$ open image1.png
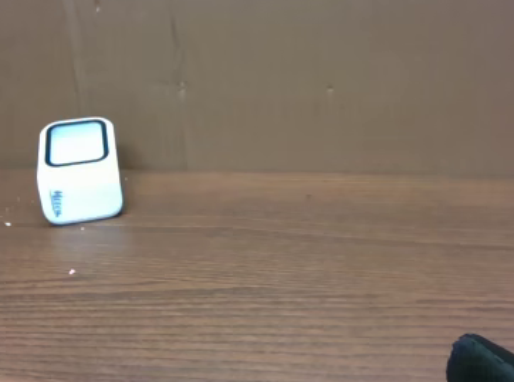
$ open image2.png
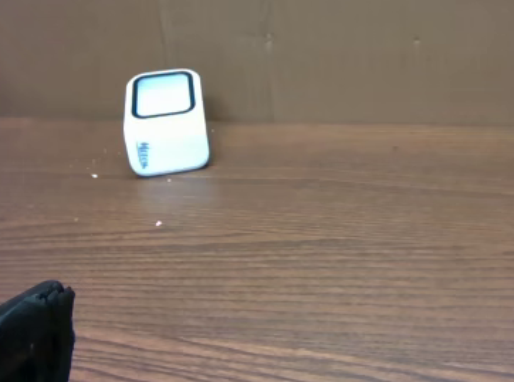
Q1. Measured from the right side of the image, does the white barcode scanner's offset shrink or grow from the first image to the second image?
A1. Shrink

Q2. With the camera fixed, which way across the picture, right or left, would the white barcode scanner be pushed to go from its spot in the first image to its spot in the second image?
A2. Right

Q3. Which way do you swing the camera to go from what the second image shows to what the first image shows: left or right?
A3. Right

